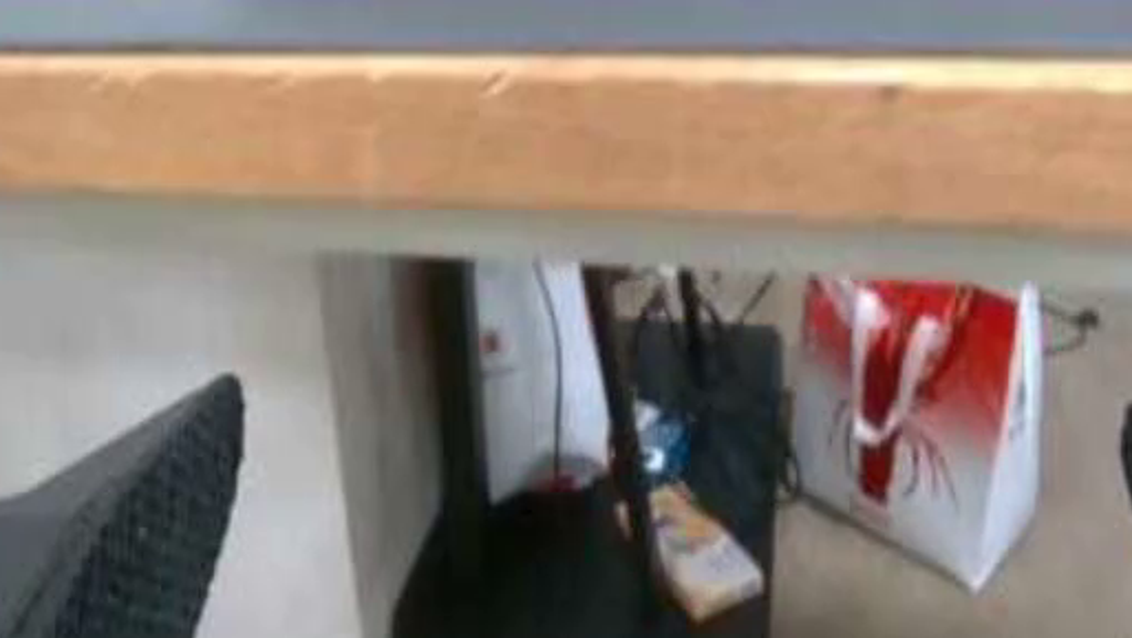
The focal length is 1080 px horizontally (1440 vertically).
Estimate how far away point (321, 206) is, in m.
0.228
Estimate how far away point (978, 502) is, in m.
1.272
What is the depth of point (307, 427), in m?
1.043
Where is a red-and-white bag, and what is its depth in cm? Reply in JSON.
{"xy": [919, 376], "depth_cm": 130.7}
